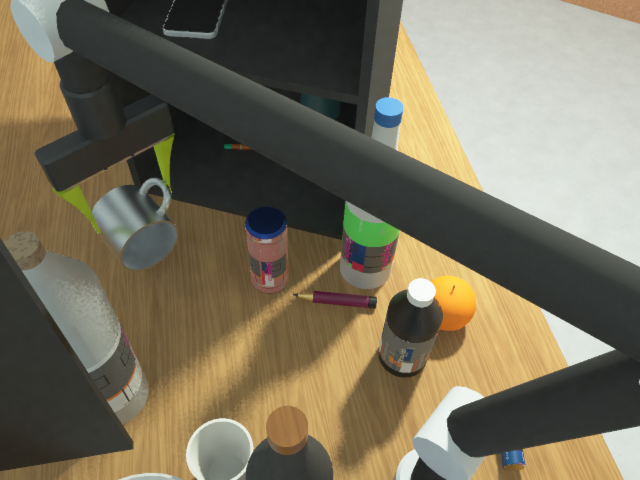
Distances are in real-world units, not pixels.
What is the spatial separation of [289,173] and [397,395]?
40.2 cm

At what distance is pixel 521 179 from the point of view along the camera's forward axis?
1879 mm

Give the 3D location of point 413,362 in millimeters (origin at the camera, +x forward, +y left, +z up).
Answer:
(738, -116, -152)

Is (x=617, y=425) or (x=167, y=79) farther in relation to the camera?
(x=167, y=79)

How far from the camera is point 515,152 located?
195.3 cm

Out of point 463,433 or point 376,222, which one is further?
point 376,222

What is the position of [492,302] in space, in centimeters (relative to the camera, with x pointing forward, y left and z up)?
(84.6, -24.5, -8.9)

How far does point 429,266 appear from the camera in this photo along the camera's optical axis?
0.88 m

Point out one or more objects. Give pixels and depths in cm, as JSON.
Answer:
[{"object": "marker", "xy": [339, 299], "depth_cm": 82.4}, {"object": "can", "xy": [267, 249], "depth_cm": 75.8}]

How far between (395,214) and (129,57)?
0.26m

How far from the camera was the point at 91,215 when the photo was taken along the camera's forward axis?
72.4 cm

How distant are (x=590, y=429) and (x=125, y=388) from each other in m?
0.50

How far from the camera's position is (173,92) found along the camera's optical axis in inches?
17.82

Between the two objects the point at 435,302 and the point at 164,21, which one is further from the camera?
the point at 164,21

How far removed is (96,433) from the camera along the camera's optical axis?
58.1 cm

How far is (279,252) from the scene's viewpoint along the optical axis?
30.45 inches

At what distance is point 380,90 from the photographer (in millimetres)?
788

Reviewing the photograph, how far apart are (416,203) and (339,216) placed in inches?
22.33
